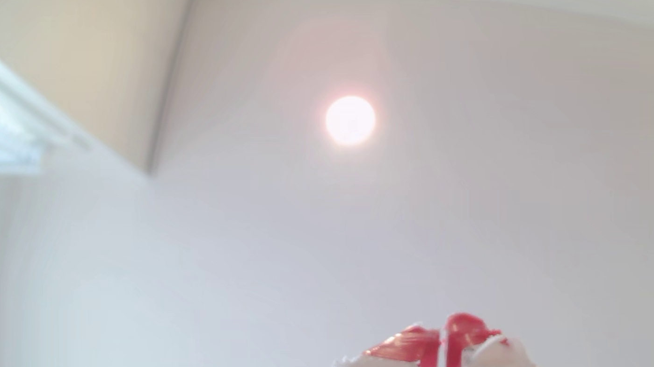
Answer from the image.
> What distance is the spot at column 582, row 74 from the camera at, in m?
Depth: 1.171 meters.
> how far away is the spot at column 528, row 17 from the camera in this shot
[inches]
That's 47.8 inches.
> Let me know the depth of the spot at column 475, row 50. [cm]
About 120.8 centimeters.
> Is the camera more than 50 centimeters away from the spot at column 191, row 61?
Yes.
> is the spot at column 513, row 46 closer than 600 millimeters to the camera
No.
